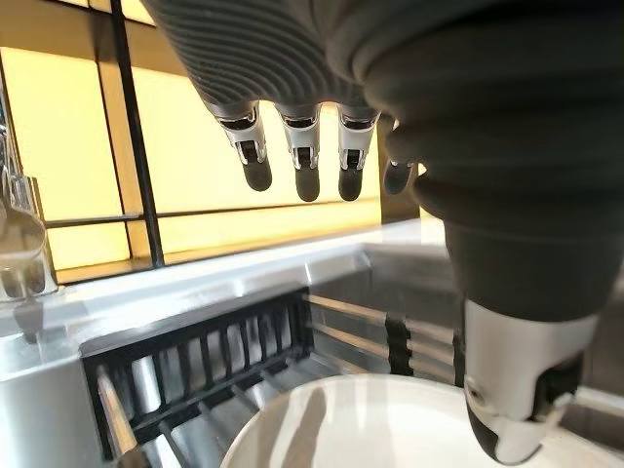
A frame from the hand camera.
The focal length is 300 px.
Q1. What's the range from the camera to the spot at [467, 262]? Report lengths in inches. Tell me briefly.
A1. The depth is 2.5 in.

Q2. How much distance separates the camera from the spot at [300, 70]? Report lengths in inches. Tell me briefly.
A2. Around 2.9 in.

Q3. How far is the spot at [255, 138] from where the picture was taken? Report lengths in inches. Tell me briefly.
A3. I'd estimate 5.5 in.

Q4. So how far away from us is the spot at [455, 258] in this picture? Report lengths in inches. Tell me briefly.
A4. Somewhere near 2.6 in.

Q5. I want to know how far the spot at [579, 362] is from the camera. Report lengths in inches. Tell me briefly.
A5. The camera is 2.5 in from the spot at [579, 362].

